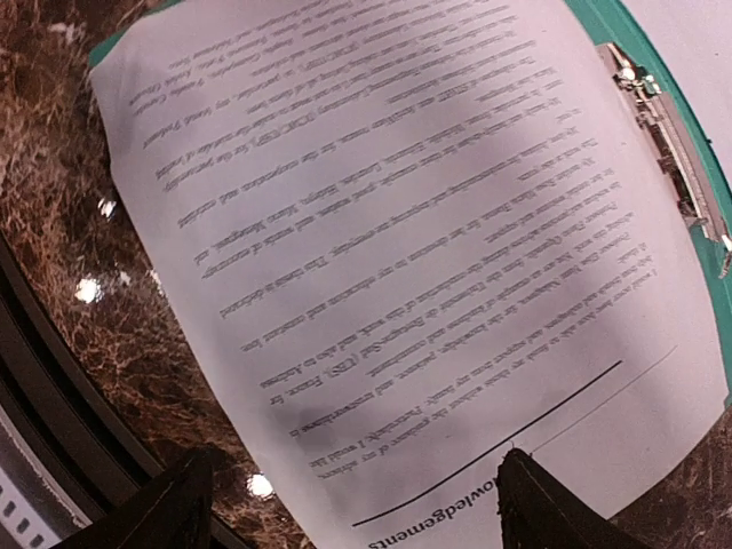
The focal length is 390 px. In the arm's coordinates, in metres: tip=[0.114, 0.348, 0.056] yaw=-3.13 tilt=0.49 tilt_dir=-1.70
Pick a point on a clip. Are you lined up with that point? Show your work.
Clip: at (657, 113)
Going straight down, the gripper lands at: (349, 425)
Offset right in the picture ≈ 0.151 m
Offset up in the picture ≈ 0.132 m
Picture right, in the arm's axes = (cos(yaw), sin(yaw)) = (cos(-3.13), sin(-3.13)) = (-1.000, -0.012)
Picture up, in the arm's axes = (-sin(yaw), cos(yaw)) = (0.012, -1.000)
Move = offset right × picture right + offset up × picture up = 0.151 × (-1.000, -0.012) + 0.132 × (0.012, -1.000) = (-0.149, -0.134) m
Target = tip + move = (0.114, 0.348) + (-0.149, -0.134) = (-0.035, 0.214) m
Distance to move = √((-0.149)² + (-0.134)²) = 0.200 m
Lined up (within 0.02 m)? 0.200 ≥ 0.02, so no
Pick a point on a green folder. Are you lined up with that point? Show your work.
Green folder: at (609, 22)
Going straight down, the gripper lands at: (349, 425)
Offset right in the picture ≈ 0.133 m
Offset up in the picture ≈ 0.183 m
Picture right, in the arm's axes = (cos(yaw), sin(yaw)) = (cos(-3.13), sin(-3.13)) = (-1.000, -0.012)
Picture up, in the arm's axes = (-sin(yaw), cos(yaw)) = (0.012, -1.000)
Move = offset right × picture right + offset up × picture up = 0.133 × (-1.000, -0.012) + 0.183 × (0.012, -1.000) = (-0.131, -0.185) m
Target = tip + move = (0.114, 0.348) + (-0.131, -0.185) = (-0.017, 0.163) m
Distance to move = √((-0.131)² + (-0.185)²) = 0.227 m
Lined up (within 0.02 m)? 0.227 ≥ 0.02, so no
